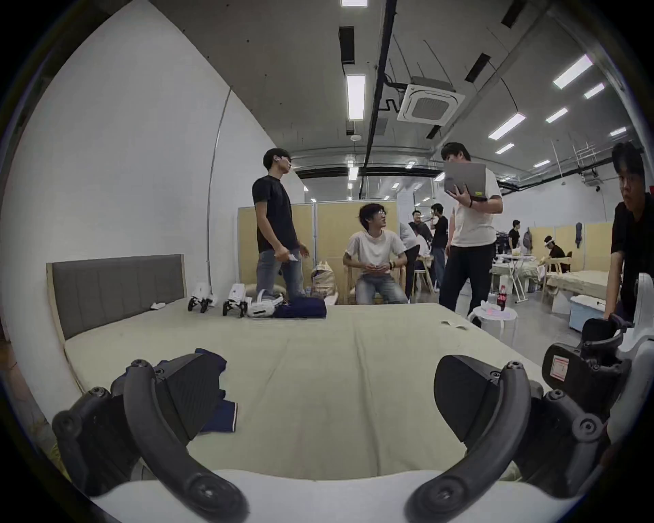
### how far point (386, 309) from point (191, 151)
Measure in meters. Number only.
2.18

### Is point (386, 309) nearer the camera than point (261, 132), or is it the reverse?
point (386, 309)

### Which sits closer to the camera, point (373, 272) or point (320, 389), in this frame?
point (320, 389)

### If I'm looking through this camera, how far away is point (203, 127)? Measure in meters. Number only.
1.45

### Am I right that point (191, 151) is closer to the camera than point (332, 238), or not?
yes

